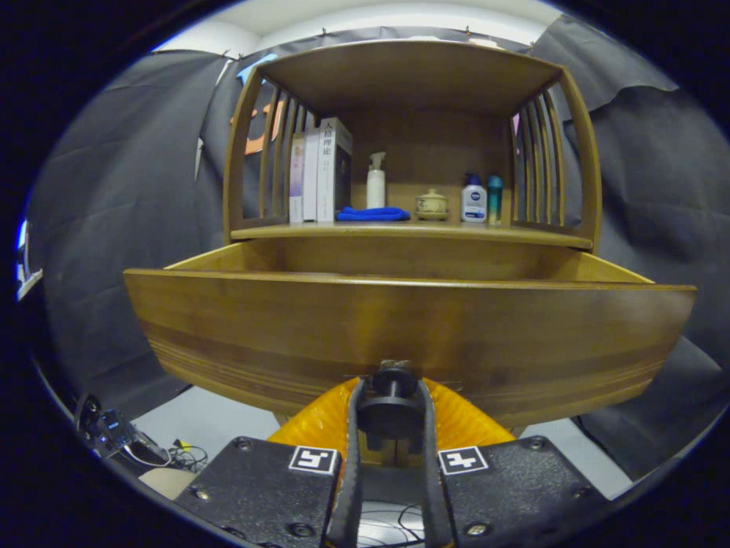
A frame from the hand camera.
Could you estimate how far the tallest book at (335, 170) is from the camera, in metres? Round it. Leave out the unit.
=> 0.49
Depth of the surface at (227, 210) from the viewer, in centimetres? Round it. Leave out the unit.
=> 34
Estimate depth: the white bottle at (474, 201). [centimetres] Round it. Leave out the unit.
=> 54
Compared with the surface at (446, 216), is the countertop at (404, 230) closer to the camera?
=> yep
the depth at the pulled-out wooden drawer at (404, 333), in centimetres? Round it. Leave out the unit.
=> 14
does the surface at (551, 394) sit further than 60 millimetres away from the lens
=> yep
